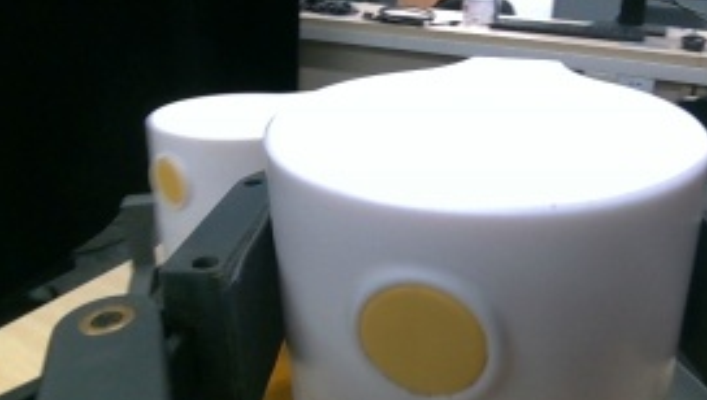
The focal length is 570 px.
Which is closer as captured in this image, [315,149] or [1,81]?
[315,149]

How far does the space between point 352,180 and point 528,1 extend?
3.81m

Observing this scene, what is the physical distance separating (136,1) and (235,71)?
295 mm

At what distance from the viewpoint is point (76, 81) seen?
141.8 centimetres

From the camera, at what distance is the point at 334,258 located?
6.8 centimetres

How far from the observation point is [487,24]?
162.2 centimetres

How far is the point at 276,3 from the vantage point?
1.43m

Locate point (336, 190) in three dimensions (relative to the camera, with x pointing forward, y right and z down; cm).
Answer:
(6.4, -0.2, -0.1)

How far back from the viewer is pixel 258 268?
0.08m

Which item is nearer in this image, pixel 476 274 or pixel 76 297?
pixel 476 274

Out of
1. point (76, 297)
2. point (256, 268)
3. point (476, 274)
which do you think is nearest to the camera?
point (476, 274)

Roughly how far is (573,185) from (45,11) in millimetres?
1504

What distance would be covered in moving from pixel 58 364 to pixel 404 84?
0.06 meters

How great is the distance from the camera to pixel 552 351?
0.06m

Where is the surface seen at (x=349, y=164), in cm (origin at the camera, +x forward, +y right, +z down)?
(6.6, 0.0, -0.4)

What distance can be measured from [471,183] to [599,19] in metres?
1.95

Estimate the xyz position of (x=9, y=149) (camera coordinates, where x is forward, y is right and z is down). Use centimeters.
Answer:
(133.1, -75.1, -11.4)

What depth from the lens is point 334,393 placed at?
0.08 meters

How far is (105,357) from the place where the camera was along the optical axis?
6.5cm

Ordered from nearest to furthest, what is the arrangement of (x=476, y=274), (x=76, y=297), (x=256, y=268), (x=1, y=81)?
1. (x=476, y=274)
2. (x=256, y=268)
3. (x=76, y=297)
4. (x=1, y=81)

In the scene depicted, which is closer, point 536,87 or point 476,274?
point 476,274

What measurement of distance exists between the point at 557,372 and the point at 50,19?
151.2 centimetres

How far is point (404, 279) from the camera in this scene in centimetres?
6.2
